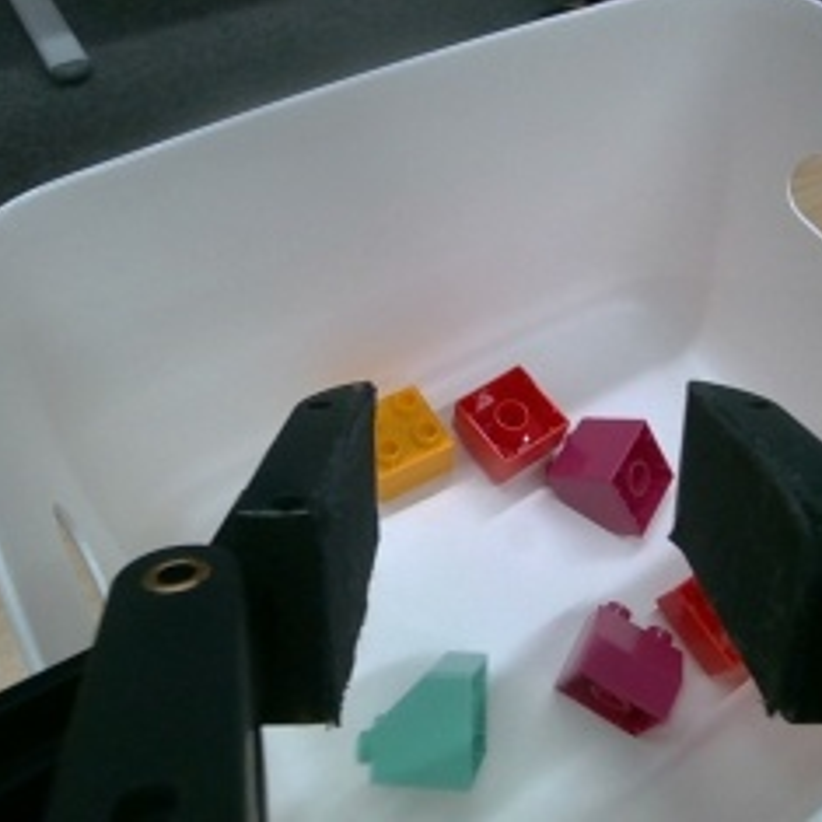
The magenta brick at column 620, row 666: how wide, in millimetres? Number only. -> 36
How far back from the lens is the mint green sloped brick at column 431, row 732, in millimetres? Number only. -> 228
